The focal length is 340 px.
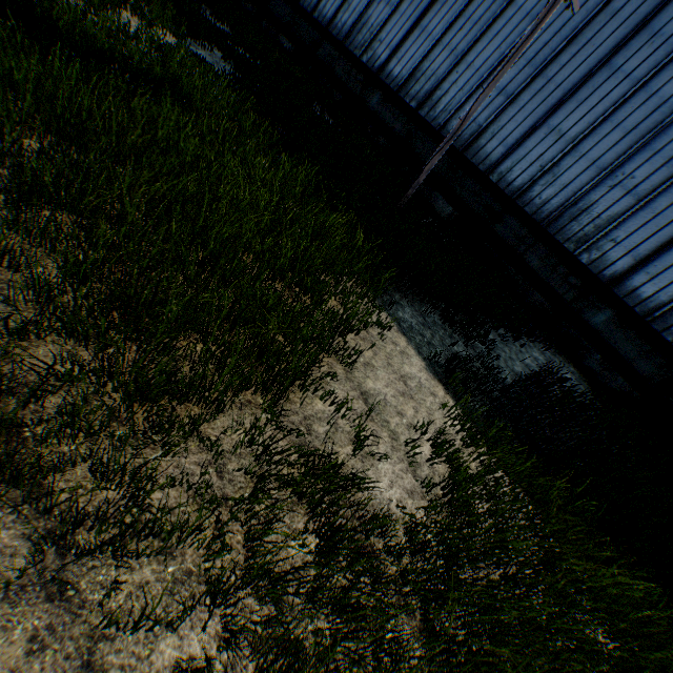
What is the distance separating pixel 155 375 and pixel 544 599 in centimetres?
462

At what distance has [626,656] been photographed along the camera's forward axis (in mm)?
3469

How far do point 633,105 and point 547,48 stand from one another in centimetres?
365

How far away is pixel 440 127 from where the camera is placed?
44.6ft

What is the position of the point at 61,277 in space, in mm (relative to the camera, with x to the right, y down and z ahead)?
(-2244, -485, 2746)

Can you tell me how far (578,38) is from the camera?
11.4 meters

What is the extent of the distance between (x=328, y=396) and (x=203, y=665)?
2438mm

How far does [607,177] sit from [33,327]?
14808 millimetres

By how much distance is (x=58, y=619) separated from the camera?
178cm

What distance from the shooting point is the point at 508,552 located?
3.73m

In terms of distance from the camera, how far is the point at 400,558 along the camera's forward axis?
2.90m

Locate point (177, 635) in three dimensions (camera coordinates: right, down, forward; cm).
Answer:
(-94, 177, 199)

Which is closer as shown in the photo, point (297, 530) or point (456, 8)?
point (297, 530)

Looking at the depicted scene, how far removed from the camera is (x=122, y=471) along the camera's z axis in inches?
85.4

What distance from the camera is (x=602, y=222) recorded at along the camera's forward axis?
11.0 meters

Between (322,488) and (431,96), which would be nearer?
(322,488)

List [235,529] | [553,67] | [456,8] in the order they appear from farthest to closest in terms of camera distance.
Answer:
[456,8], [553,67], [235,529]

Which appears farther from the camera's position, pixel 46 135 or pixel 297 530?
pixel 46 135

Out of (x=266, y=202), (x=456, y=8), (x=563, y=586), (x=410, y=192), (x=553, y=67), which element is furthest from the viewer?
(x=456, y=8)

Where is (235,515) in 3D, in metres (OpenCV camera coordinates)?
(-0.67, 1.18, 2.21)

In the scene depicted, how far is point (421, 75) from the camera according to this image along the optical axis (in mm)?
14109

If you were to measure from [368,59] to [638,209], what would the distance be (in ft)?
41.9

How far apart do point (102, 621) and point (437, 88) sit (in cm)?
1754
